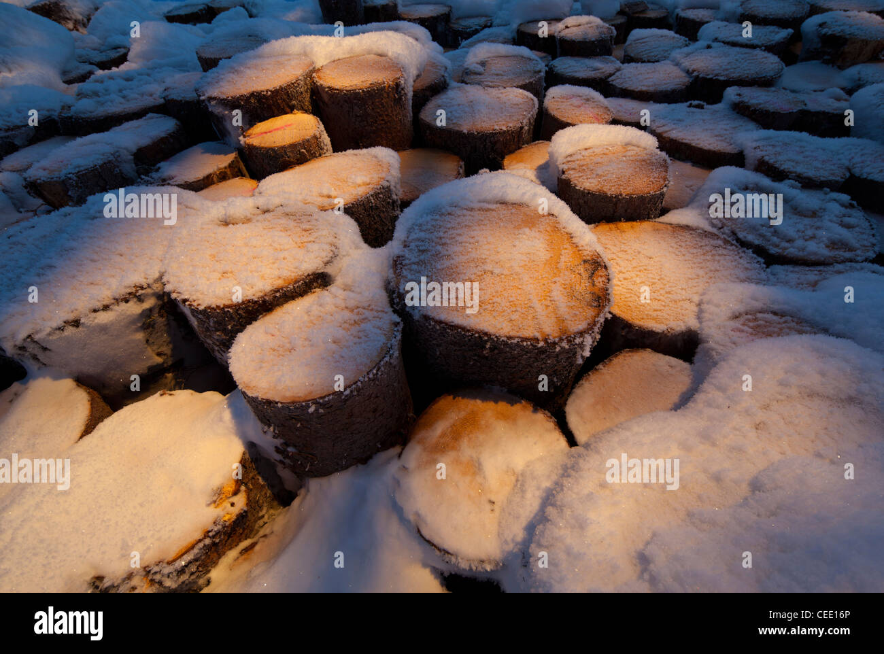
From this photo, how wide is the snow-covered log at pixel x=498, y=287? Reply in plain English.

For the snow-covered log at pixel x=498, y=287, the width is 28.9cm.

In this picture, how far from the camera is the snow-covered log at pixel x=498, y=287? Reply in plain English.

The snow-covered log at pixel x=498, y=287 sits 65.1cm from the camera.

